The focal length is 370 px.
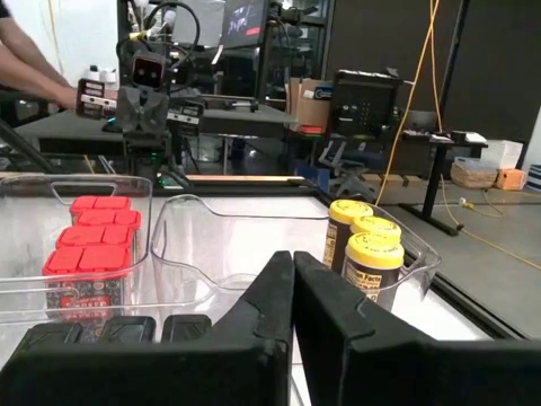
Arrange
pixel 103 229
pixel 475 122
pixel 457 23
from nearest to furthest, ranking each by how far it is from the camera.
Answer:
pixel 103 229
pixel 457 23
pixel 475 122

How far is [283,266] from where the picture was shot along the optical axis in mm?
92

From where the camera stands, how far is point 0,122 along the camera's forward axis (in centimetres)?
64.1

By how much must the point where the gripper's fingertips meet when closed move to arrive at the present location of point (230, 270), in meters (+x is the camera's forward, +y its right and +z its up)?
(0.376, -0.061, -0.071)

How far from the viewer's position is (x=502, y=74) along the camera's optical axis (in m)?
4.003

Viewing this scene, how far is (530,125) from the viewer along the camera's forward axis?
168.58 inches

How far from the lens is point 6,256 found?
45.5 centimetres

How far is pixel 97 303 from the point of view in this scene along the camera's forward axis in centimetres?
29.5

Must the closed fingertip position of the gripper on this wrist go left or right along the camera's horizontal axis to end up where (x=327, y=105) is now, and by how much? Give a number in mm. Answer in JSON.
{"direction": "right", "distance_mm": 385}

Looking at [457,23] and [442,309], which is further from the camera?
[457,23]

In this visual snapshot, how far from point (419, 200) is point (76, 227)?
12.992 ft

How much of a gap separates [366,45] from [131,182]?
137.87 inches

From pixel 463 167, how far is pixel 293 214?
448.9cm

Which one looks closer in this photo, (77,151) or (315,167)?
(77,151)

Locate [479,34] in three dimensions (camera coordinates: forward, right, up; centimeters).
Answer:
(380.1, 215.3, 174.0)

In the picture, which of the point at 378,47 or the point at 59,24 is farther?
the point at 378,47

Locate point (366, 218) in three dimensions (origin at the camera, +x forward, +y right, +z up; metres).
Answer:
(0.386, 0.101, -0.016)

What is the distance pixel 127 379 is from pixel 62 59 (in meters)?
3.422

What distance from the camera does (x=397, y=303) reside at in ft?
1.120

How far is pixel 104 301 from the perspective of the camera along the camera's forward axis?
11.67 inches

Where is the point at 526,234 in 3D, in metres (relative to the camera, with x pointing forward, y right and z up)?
(3.246, 2.249, -0.273)

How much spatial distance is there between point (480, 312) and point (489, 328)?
2.2cm

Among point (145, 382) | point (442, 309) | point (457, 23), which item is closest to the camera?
point (145, 382)

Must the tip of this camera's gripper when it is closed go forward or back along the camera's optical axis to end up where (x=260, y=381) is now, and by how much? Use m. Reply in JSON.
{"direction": "back", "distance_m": 0.075}

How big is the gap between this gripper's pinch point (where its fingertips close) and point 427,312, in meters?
0.387

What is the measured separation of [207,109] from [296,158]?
6.567 feet

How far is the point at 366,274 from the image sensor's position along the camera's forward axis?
1.026 ft
